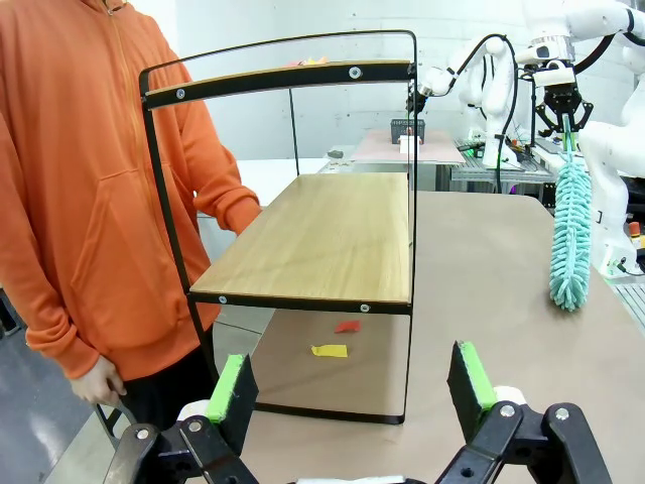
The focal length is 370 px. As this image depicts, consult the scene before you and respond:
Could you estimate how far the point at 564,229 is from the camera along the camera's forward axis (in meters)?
0.510

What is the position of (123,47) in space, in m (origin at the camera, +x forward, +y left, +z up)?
(0.428, 0.298, 0.298)

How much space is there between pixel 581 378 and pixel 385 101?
3.415m

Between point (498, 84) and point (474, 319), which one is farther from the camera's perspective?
point (498, 84)

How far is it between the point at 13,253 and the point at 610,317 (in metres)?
0.849

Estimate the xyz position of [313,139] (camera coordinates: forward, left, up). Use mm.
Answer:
(3632, 96, 1109)

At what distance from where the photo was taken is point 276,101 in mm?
3125

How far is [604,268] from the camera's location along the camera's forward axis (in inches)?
29.90

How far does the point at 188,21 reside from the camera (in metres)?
1.680

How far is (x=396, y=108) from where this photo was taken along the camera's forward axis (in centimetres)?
337.4

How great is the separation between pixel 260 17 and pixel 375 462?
322.0 cm

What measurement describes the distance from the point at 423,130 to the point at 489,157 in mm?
535

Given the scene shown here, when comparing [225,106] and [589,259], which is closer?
[589,259]

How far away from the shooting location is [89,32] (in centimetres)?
36.6

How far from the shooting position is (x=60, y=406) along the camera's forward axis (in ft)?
4.242

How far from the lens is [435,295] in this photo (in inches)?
22.19

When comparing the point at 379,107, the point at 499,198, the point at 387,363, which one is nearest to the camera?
the point at 387,363

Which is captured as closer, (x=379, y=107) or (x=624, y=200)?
(x=624, y=200)

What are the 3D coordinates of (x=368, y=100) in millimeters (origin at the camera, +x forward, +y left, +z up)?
(3385, -445, 1455)

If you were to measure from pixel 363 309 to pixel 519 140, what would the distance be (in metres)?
2.379

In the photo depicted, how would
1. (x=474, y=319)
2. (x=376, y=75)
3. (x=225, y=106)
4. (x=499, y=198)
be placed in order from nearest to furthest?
(x=376, y=75) → (x=474, y=319) → (x=499, y=198) → (x=225, y=106)

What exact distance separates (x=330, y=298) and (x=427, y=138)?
7.187ft

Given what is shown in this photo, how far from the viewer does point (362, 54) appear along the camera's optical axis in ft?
10.277
